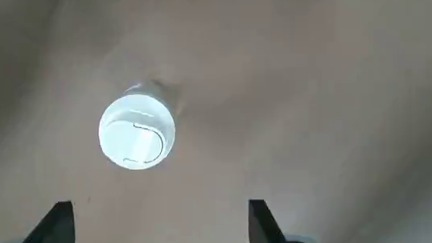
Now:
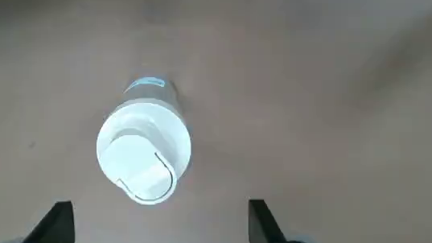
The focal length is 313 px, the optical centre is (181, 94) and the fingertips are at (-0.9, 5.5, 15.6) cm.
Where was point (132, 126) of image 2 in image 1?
[114, 119]
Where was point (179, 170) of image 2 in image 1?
[165, 129]
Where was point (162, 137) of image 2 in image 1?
[142, 115]
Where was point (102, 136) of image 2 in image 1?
[100, 132]
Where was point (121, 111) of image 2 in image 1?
[106, 112]
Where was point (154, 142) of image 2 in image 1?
[132, 119]
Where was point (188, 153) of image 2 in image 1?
[171, 115]
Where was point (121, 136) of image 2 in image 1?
[109, 125]
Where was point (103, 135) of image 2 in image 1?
[100, 131]
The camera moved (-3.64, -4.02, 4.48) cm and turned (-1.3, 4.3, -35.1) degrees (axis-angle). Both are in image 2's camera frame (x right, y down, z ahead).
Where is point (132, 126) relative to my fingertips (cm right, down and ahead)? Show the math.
Match in image 1: (114, 119)
Lens distortion: small
Without the rotation = (114, 119) rotated by (1.3, -4.3, 35.1) degrees = (90, 62)
Disparity in y = 62 − 126 = -64 px
Pixels from centre = 62 − 94 = -32 px
Depth = (focal length × move down − pixels from centre × move ahead) / disparity = (313 × (-4.02) − (-32) × 4.48) / (-64) = (-1258.26 − (-143.36)) / (-64) = -1114.9 / (-64) = 17.4 cm
Right of the camera = (x − centre x) × depth / focal length = (132 − 181) × 17.4 / 313 = -2.7 cm
Down from the camera = (y − centre y) × depth / focal length = (126 − 94) × 17.4 / 313 = 1.8 cm
From the fingertips = (right, down, depth) − fingertips = (-2.7, 1.8, 17.4) − (-0.9, 5.5, 15.6) = (-1.8, -3.7, 1.8) cm
If I closed now, would that point be between the fingertips? no
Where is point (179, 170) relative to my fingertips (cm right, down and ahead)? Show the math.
Match in image 1: (165, 129)
Lens distortion: small
Without the rotation = (165, 129) rotated by (1.3, -4.3, 35.1) degrees = (128, 100)
Disparity in y = 100 − 170 = -70 px
Pixels from centre = 100 − 94 = 6 px
Depth = (focal length × move down − pixels from centre × move ahead) / disparity = (313 × (-4.02) − 6 × 4.48) / (-70) = (-1258.26 − 26.88) / (-70) = -1285.14 / (-70) = 18.4 cm
Right of the camera = (x − centre x) × depth / focal length = (179 − 181) × 18.4 / 313 = -0.1 cm
Down from the camera = (y − centre y) × depth / focal length = (170 − 94) × 18.4 / 313 = 4.5 cm
From the fingertips = (right, down, depth) − fingertips = (-0.1, 4.5, 18.4) − (-0.9, 5.5, 15.6) = (0.8, -1.0, 2.8) cm
If I closed now, would that point be between the fingertips? no
